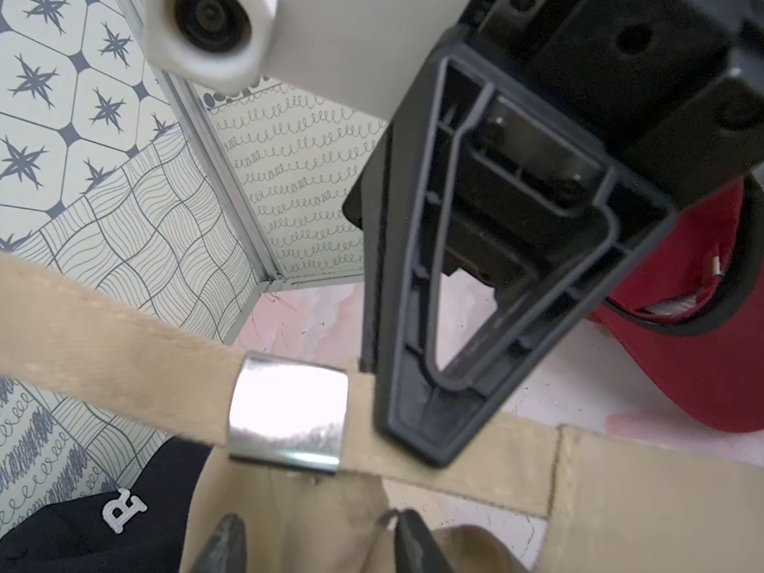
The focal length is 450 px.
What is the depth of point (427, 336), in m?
0.088
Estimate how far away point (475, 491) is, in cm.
9.1
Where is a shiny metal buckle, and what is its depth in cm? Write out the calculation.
Location: (286, 415)
Opposite edges: (231, 404), (344, 424)
Span in the image = sqrt((344 - 231)^2 + (424 - 404)^2) = 115 px
Real span ≈ 2.1 cm
Distance from the camera = focal length * real span / span in the image = 450 * 2.1 / 115 = 8.2 cm
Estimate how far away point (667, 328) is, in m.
0.361
